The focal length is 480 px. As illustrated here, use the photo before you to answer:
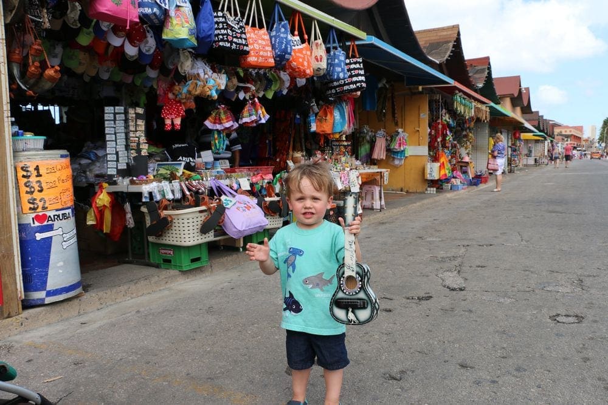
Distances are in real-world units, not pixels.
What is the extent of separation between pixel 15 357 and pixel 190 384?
1418 mm

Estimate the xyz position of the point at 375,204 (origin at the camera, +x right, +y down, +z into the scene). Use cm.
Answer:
(158, 4, 1069)

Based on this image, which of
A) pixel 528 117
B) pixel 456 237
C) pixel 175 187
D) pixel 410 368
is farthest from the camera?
pixel 528 117

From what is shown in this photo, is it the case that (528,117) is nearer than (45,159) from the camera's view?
No

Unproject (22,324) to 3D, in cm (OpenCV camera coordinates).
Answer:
(-224, 97, 386)

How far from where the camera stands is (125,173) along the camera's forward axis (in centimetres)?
539

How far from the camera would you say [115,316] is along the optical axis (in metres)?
4.28

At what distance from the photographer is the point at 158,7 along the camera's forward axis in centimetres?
455

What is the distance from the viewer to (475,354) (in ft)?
10.8

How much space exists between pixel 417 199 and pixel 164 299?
9.00 m

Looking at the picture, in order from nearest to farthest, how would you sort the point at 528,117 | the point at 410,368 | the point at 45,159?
the point at 410,368 < the point at 45,159 < the point at 528,117

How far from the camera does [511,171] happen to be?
31031 mm

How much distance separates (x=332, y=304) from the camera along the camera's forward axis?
2.34 m

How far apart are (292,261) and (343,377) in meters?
1.01

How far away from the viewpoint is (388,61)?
1036cm

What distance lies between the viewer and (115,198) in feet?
18.0

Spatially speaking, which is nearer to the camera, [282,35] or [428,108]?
[282,35]

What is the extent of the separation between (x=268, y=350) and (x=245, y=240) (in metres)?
3.17

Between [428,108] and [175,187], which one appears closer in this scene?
[175,187]

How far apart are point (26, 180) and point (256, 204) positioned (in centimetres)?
288

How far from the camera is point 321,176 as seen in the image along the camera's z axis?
240 centimetres

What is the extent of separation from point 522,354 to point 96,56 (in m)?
5.14

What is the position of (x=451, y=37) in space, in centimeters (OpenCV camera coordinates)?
(460, -514, 1510)
